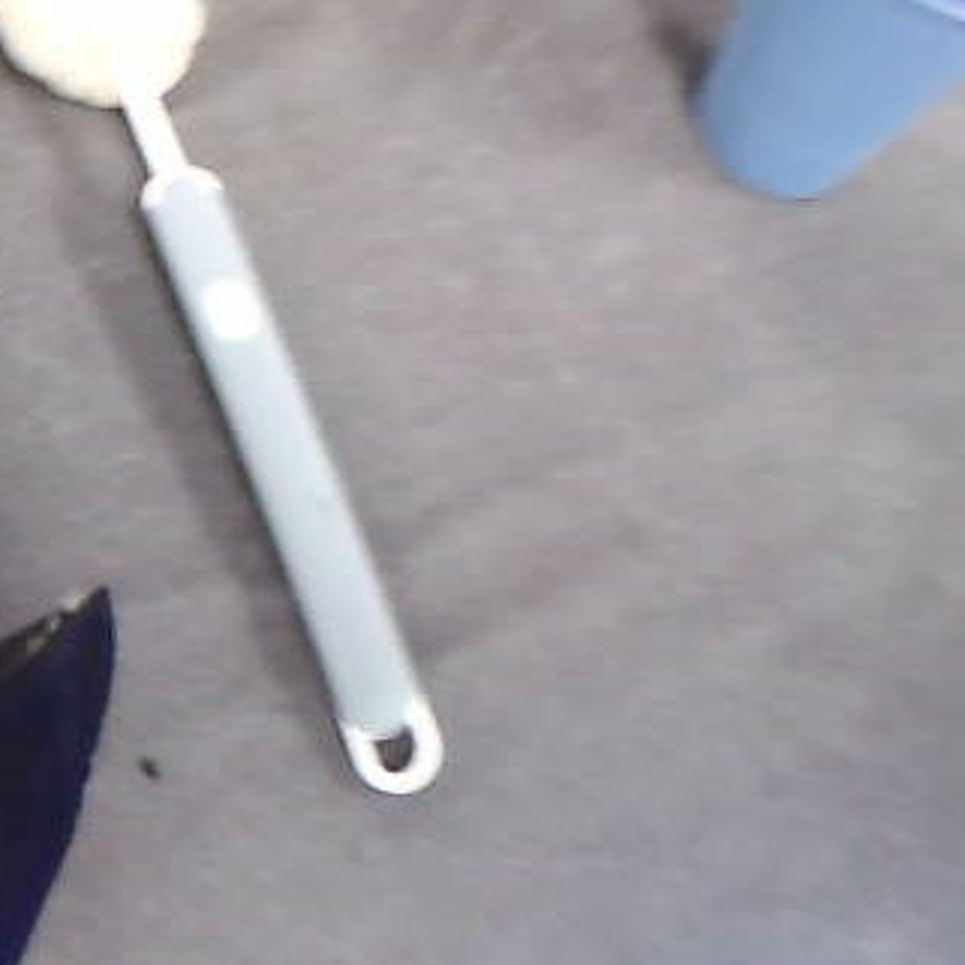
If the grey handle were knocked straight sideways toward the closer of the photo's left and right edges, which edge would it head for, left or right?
left
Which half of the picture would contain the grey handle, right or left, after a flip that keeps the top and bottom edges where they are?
right
